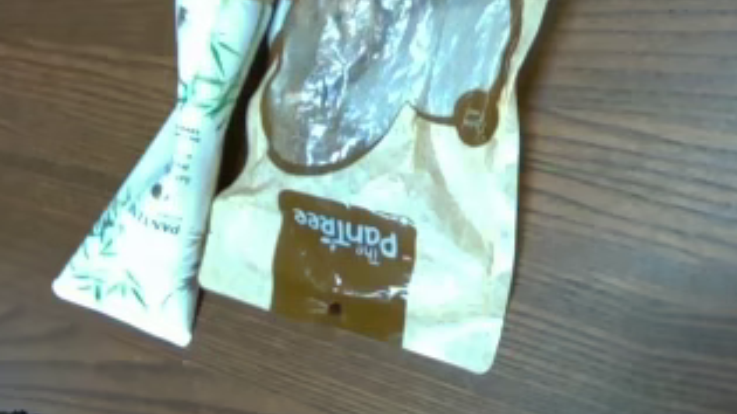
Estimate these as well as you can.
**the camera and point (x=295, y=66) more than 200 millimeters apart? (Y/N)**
Y

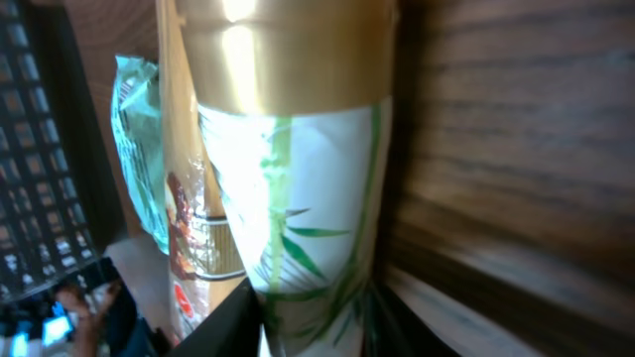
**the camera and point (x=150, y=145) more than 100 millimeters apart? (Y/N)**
Y

